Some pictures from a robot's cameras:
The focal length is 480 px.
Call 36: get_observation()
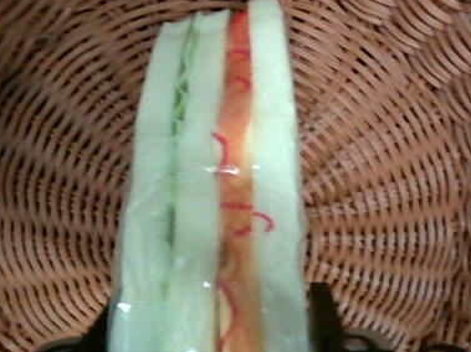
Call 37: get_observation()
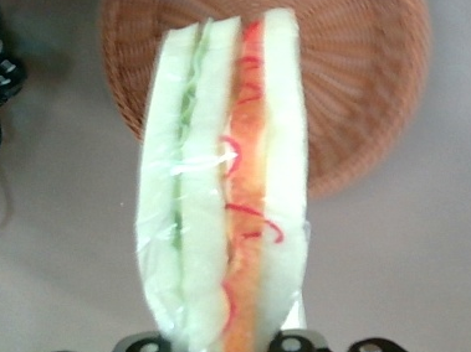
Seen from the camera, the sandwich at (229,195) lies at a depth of 5.7 in.
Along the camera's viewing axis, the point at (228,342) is 5.2 in out.
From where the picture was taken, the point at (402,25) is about 15.5 in away.
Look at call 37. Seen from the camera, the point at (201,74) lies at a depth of 6.4 in.
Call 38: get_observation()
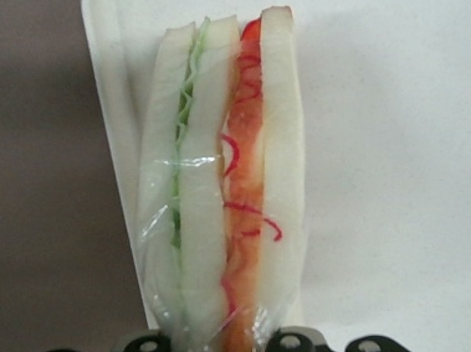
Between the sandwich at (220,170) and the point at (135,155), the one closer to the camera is the sandwich at (220,170).
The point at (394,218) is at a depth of 9.1 in.
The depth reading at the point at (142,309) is 9.9 in.
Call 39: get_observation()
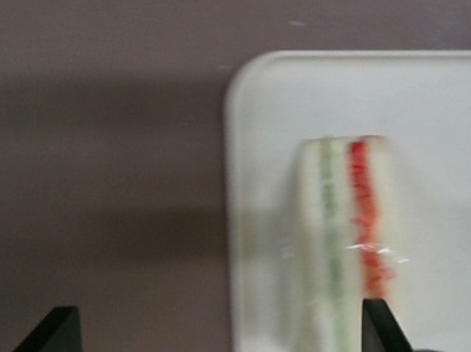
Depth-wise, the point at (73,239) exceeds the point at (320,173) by 2.4 in.
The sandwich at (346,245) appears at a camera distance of 9.3 in.
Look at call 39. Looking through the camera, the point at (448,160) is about 11.4 in away.
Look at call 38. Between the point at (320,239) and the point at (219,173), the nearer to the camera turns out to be the point at (219,173).
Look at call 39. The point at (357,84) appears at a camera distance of 11.1 in.
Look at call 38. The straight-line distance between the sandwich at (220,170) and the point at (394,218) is 5.0 in.
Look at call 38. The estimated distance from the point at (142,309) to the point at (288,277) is 5.7 in.
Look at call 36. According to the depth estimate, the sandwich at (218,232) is 5.1 in from the camera.
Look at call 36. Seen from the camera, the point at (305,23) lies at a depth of 7.5 in.
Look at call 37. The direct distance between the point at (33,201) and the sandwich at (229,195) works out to 19.7 in.
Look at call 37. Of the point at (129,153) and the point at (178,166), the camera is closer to the point at (178,166).
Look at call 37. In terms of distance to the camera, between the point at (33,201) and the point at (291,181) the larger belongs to the point at (33,201).
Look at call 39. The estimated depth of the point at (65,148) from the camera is 11.9 in.
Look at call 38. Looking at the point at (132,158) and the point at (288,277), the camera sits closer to the point at (288,277).
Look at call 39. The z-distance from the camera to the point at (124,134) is 11.7 in.
